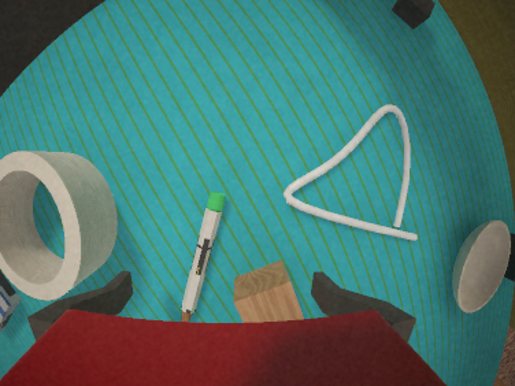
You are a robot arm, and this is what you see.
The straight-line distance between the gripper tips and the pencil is 29 mm.
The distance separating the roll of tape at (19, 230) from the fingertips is 166 mm.
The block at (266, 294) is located 26 mm from the end effector's fingertips.
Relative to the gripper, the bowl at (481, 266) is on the right.
